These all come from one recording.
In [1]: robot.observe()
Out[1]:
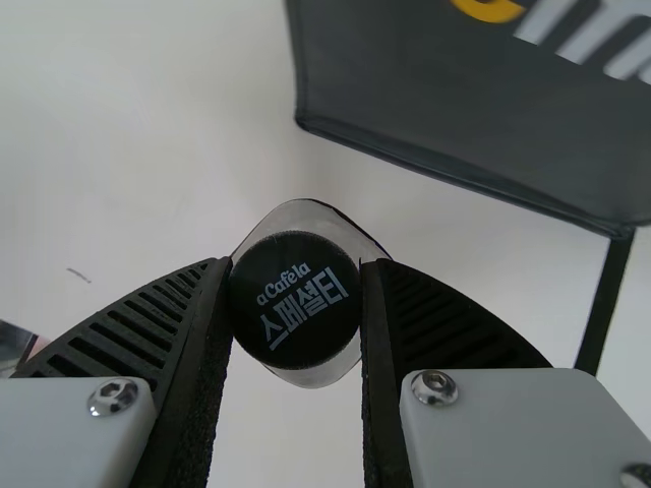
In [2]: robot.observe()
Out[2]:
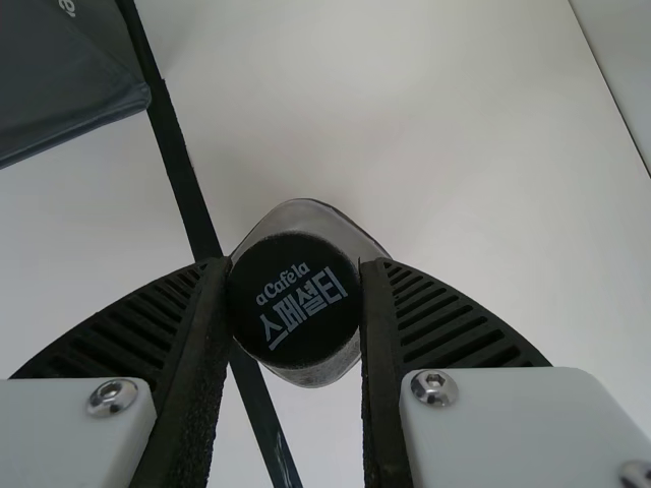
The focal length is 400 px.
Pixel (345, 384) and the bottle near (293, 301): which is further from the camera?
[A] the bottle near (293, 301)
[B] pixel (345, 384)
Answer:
[B]
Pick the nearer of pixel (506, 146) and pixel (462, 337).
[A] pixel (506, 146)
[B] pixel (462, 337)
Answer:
[B]
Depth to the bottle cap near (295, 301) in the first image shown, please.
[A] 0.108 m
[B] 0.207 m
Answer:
[A]
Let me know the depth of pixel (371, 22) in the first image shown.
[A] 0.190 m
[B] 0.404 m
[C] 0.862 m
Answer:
[A]
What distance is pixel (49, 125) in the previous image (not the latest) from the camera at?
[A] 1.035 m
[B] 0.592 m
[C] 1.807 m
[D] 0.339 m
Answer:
[D]
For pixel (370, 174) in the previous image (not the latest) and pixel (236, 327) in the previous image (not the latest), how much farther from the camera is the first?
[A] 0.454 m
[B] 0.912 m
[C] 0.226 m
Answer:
[C]
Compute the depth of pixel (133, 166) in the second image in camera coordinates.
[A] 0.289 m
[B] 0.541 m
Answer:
[A]
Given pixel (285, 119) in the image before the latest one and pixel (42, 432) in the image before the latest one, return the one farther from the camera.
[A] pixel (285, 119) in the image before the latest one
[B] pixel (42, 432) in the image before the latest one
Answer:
[A]
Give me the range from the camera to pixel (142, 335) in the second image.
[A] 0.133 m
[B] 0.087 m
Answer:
[B]
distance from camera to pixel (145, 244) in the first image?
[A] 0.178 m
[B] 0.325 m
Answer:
[B]
